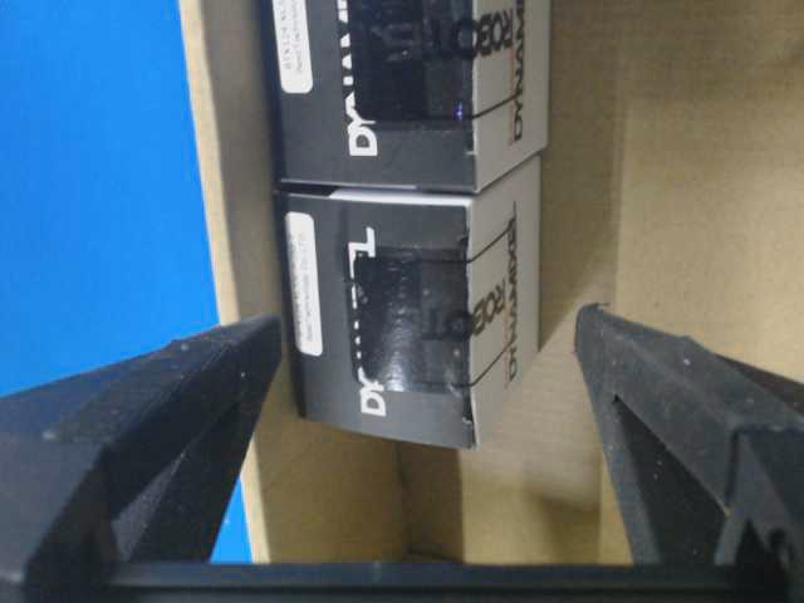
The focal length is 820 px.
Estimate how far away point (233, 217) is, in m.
0.17
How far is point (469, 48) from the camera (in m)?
0.16
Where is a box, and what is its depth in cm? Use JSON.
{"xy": [420, 94], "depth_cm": 16.2}
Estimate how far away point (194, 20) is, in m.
0.16
